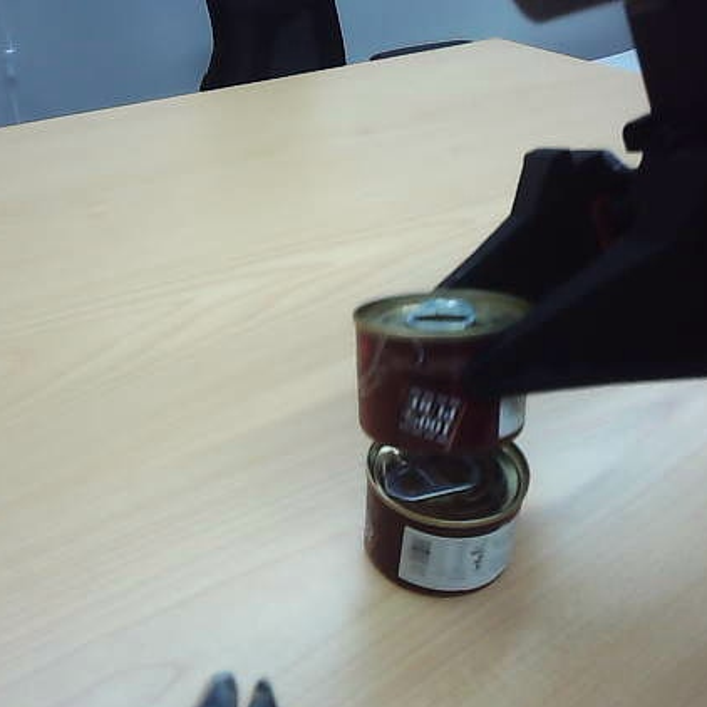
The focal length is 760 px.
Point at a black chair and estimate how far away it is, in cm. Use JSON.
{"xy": [273, 32], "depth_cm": 160.6}
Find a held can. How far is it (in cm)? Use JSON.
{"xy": [431, 377], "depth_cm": 21.9}
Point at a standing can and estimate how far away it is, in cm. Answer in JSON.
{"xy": [446, 521], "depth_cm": 24.0}
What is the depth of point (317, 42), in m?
1.575
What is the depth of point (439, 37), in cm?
221.3
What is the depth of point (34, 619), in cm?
25.7
